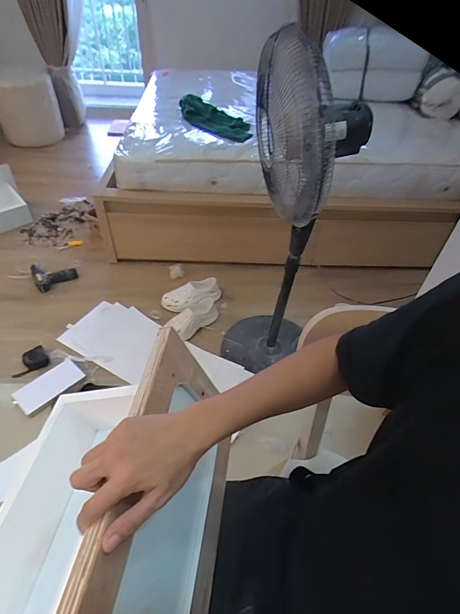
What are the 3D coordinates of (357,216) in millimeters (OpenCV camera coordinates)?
(578, -412, 1601)

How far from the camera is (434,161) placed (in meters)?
1.499

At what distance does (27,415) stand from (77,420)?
69.7cm

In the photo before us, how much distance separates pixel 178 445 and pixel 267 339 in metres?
1.057

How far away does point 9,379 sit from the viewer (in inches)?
51.98

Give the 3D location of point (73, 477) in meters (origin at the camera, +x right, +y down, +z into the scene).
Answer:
(-0.152, 0.166, 0.342)

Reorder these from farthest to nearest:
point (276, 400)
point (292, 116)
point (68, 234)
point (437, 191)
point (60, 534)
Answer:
point (68, 234) > point (437, 191) > point (292, 116) > point (60, 534) > point (276, 400)

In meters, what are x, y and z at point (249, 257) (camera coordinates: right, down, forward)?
(0.102, -0.260, 1.871)

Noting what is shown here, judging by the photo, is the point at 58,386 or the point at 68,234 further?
the point at 68,234

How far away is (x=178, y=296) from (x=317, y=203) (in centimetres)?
95.3

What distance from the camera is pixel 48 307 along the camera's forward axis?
1.610 metres

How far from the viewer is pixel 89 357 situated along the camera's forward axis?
1.427 m

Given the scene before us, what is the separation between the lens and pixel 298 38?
0.604 metres

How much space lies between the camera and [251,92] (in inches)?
83.20

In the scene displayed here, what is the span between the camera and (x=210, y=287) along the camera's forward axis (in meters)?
1.656

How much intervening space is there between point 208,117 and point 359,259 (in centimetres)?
103.3

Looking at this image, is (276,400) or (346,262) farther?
(346,262)

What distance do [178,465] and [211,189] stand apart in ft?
4.591

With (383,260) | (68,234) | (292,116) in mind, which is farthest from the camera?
(68,234)

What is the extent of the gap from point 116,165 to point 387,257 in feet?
4.474

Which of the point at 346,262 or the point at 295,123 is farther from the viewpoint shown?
the point at 346,262

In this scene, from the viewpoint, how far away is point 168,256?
6.326 ft

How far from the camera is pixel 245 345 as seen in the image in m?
1.422
